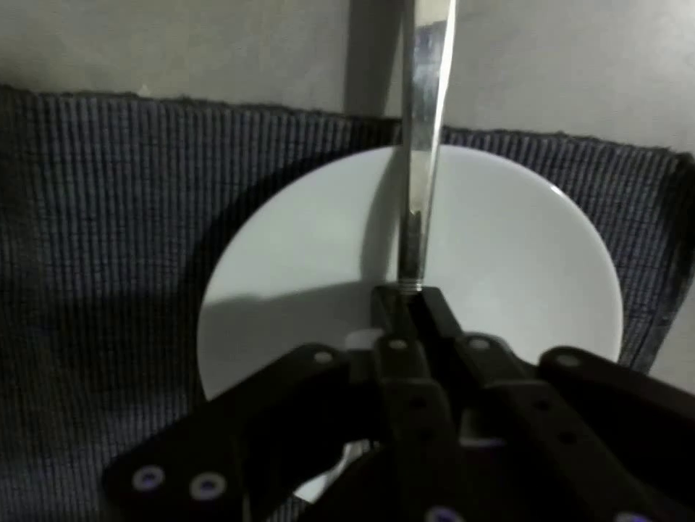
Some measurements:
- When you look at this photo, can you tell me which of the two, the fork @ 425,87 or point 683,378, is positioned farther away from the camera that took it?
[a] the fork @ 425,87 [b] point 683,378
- b
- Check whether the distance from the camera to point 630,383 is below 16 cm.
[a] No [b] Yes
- b
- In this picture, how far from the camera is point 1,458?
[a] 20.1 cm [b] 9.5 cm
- a
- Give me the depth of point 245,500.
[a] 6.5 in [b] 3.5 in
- b
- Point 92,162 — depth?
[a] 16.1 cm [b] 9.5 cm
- a
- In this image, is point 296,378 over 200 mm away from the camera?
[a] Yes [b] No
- b
